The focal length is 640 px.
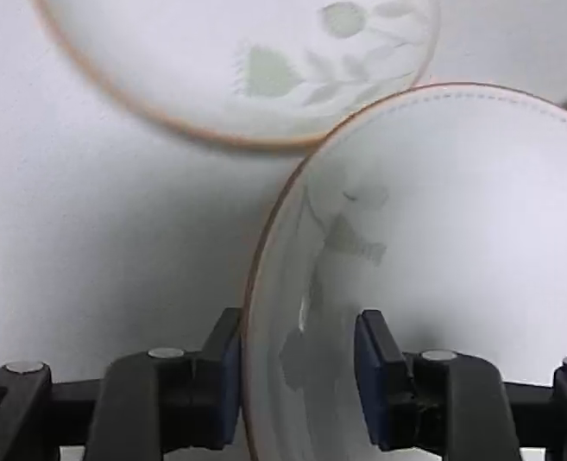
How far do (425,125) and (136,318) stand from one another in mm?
124

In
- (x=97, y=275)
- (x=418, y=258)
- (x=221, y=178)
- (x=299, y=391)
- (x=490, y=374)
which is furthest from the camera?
(x=221, y=178)

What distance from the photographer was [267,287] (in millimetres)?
158

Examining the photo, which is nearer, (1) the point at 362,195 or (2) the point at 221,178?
(1) the point at 362,195

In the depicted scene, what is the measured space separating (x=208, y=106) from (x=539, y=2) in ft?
0.78

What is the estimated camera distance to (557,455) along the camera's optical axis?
0.09 m

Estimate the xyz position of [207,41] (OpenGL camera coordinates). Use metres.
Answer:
(-0.033, 0.082, -0.271)

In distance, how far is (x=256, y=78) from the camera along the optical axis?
0.893 ft

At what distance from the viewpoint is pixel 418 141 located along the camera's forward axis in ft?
0.61

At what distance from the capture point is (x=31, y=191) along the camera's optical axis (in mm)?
231

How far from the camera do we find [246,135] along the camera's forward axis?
0.821 ft

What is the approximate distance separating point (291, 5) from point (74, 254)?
6.00 inches

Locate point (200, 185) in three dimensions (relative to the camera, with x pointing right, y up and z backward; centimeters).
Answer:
(-3.3, 1.8, -25.5)

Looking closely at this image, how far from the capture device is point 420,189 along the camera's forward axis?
0.19 metres

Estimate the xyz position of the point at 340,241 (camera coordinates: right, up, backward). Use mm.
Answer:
(16, -3, -178)

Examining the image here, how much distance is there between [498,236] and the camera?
0.20 m

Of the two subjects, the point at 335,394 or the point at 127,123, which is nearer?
the point at 335,394

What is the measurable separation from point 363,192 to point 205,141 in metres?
0.10

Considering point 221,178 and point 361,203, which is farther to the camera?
point 221,178

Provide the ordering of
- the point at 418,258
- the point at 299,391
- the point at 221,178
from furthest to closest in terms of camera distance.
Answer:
the point at 221,178, the point at 418,258, the point at 299,391

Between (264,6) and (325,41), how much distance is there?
0.03m

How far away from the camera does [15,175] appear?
0.23m

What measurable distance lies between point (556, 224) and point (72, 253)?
0.17 metres
